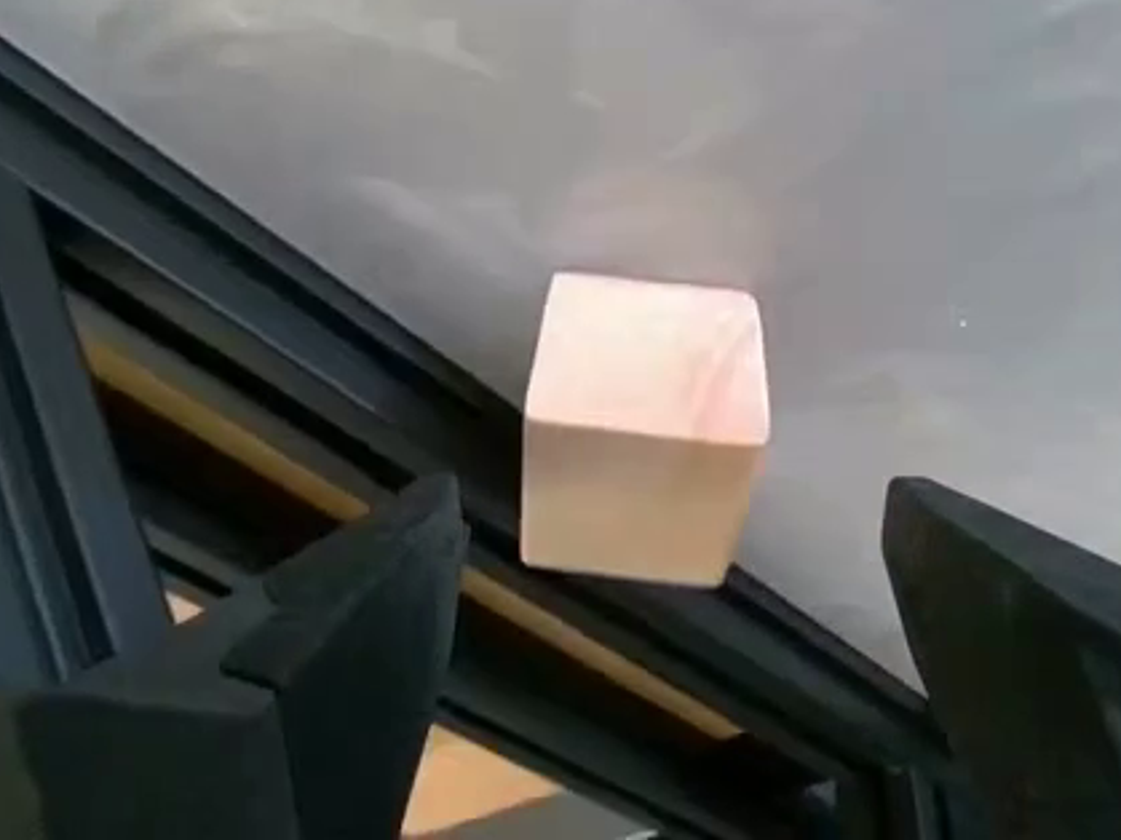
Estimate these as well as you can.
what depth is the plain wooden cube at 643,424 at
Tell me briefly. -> 0.105 m.
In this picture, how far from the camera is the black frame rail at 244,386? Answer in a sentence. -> That's 0.130 m.
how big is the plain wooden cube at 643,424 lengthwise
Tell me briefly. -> Estimated 0.041 m.
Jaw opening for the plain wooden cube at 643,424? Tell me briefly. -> roughly 0.029 m
